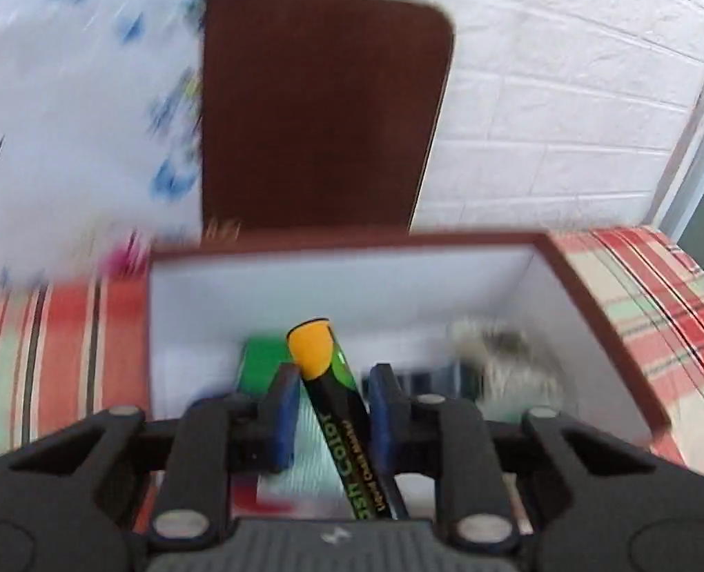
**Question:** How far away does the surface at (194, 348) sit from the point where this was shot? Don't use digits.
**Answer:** thirty-five centimetres

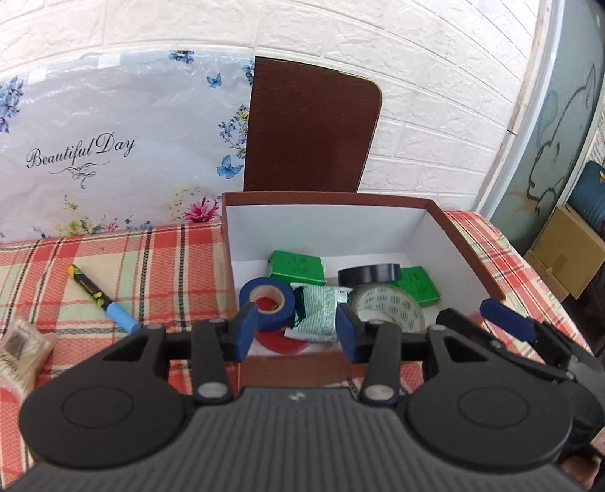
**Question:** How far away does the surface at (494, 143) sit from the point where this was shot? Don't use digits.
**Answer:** fifty-seven centimetres

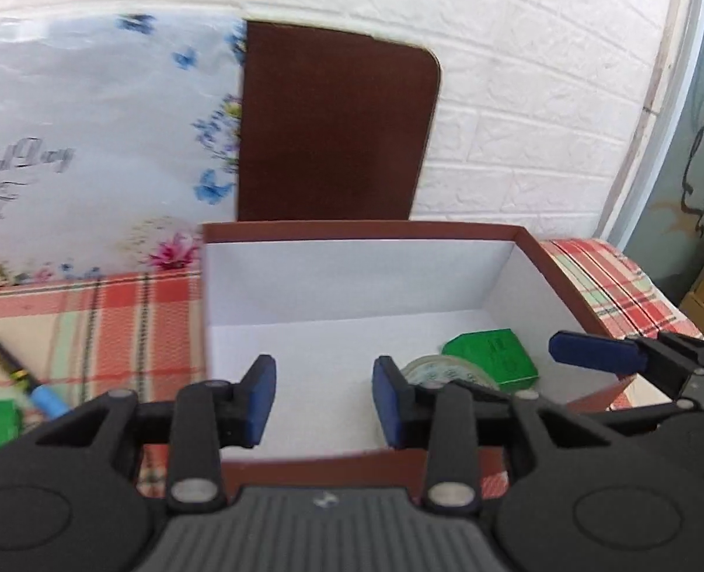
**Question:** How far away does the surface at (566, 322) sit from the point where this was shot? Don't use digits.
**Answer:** thirty-two centimetres

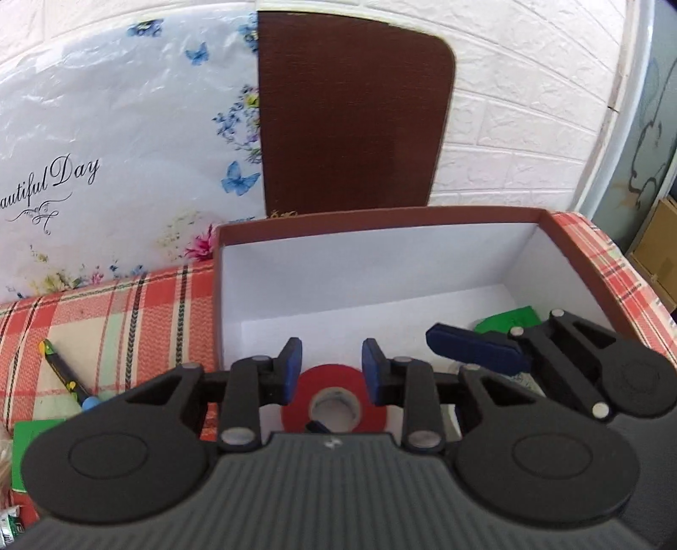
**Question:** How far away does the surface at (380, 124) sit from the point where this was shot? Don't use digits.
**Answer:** twenty-nine centimetres

